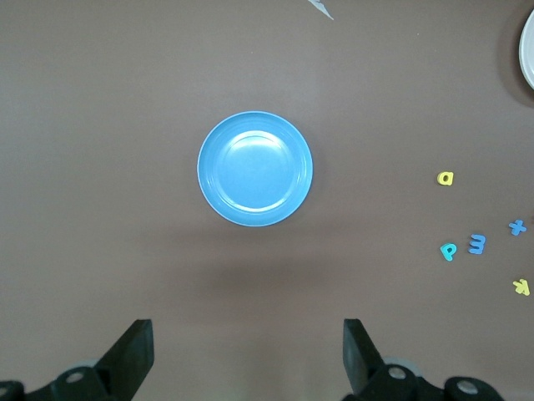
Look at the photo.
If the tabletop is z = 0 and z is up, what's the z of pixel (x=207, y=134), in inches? 0.0
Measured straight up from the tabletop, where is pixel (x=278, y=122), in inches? 0.7
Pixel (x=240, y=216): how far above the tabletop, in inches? 0.7
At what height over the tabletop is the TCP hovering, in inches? 16.8
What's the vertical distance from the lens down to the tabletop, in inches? 22.8
